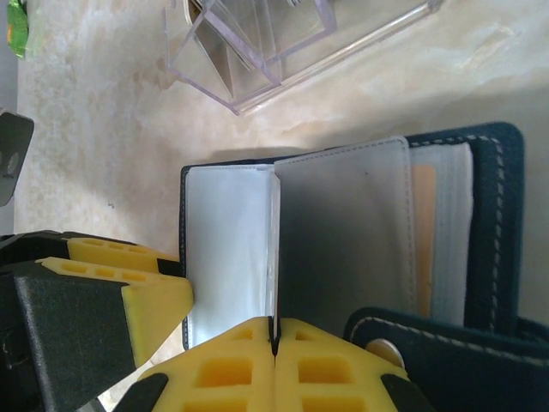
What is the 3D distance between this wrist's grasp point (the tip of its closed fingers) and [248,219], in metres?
0.05

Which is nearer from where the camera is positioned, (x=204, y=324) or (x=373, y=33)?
(x=373, y=33)

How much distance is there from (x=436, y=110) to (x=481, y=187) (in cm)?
3.2

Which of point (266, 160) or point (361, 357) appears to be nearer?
point (361, 357)

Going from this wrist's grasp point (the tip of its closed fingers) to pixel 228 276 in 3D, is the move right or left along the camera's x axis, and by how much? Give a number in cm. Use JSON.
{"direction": "left", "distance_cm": 2.1}

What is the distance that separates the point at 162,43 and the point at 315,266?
0.594ft

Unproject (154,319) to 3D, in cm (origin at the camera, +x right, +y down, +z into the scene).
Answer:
(-5.1, 4.6, 14.2)

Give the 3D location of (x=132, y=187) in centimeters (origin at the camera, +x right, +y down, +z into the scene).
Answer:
(-10.3, -1.6, 24.4)

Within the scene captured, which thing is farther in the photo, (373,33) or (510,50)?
(373,33)

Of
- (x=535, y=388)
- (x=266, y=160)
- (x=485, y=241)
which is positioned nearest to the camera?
(x=535, y=388)

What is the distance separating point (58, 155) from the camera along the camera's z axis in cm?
38.3

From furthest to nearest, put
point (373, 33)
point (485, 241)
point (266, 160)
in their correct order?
point (266, 160) > point (373, 33) > point (485, 241)

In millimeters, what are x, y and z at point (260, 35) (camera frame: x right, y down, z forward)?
(-6, -77, 148)

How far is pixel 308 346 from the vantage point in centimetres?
7.4

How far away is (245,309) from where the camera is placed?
139 millimetres

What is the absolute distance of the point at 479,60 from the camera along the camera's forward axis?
0.09 meters

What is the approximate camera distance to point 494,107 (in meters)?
0.09

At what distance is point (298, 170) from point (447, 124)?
1.84 inches

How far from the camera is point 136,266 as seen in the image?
18.1cm

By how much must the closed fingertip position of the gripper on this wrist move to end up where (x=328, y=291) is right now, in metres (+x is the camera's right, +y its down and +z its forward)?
(0.017, -0.009, 0.015)

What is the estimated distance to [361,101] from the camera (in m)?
0.12

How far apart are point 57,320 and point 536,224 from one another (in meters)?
0.15

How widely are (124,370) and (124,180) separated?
157mm

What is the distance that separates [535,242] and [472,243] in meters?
0.02

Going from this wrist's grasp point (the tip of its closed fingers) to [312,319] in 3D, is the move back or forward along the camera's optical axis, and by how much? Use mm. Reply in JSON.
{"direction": "forward", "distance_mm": 20}

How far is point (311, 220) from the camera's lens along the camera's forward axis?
0.11 m

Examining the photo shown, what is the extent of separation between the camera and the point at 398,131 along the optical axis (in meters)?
0.11
